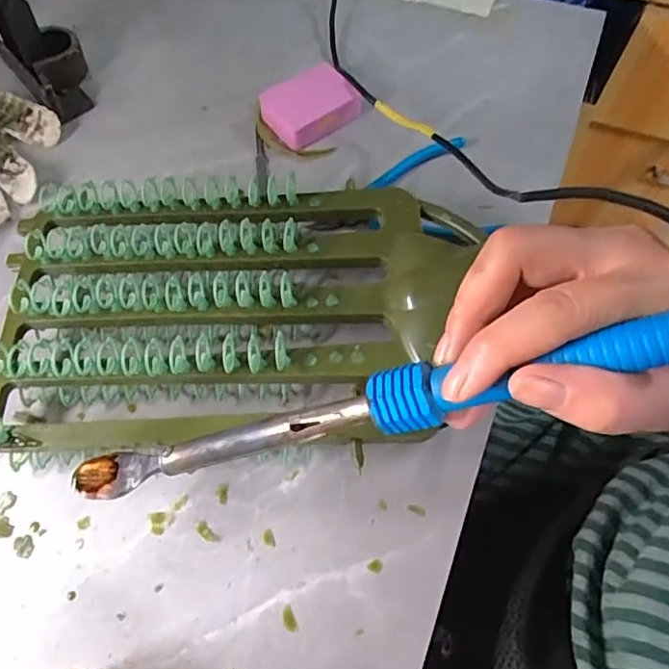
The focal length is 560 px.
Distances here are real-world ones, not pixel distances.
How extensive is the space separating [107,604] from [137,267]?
208 mm

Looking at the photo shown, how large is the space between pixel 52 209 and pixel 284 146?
196mm

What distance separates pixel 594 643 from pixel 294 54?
53.8 cm

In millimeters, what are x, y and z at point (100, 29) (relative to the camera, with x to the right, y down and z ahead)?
(-244, -318, 551)

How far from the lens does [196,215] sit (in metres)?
0.40

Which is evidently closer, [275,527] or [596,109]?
[275,527]

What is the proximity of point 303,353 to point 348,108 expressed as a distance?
243mm

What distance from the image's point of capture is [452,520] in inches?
13.46

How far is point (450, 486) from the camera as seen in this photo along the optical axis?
0.35 meters

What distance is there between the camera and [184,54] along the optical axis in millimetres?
556

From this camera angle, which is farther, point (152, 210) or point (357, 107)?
point (357, 107)

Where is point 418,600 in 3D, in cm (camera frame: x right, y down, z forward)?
(4.5, 14.6, 32.4)

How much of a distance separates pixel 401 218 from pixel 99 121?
1.042 feet

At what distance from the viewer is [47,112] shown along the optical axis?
18.77 inches

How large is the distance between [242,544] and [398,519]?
94 mm

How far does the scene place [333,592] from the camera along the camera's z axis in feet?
1.07

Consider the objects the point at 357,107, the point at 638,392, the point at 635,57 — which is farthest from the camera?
the point at 635,57

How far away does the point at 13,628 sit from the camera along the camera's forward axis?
31.6 centimetres

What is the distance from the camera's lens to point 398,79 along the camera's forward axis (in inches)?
20.16

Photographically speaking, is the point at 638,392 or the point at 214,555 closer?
the point at 638,392

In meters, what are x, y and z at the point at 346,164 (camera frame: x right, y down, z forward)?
(0.009, -0.146, 0.474)

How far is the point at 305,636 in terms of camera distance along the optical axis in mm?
317

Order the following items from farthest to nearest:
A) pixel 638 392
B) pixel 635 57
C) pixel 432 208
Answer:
pixel 635 57, pixel 432 208, pixel 638 392
